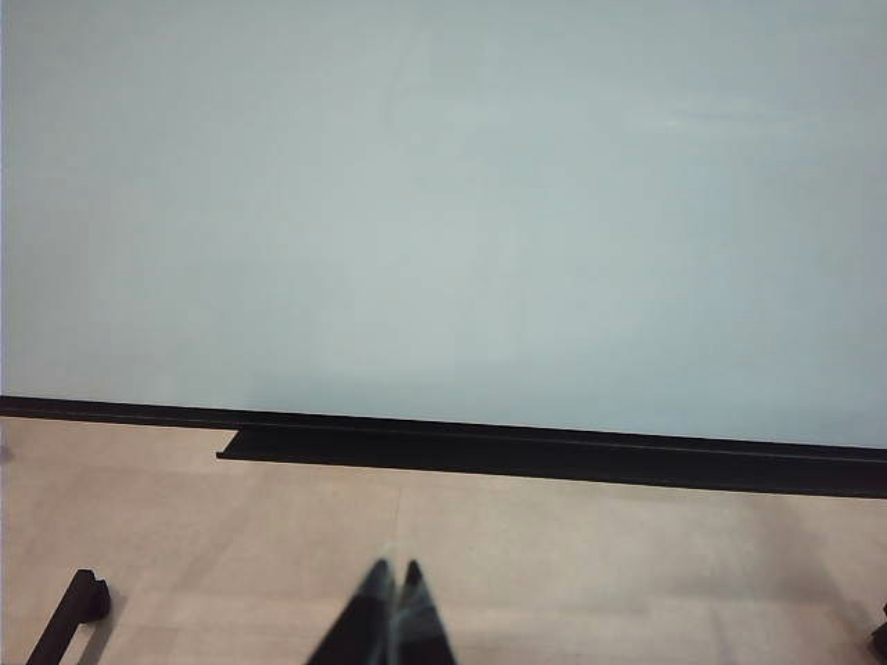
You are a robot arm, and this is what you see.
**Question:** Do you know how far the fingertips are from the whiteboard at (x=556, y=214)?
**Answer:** about 0.274 m

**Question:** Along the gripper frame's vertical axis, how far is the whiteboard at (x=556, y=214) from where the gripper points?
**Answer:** down by 0.029 m

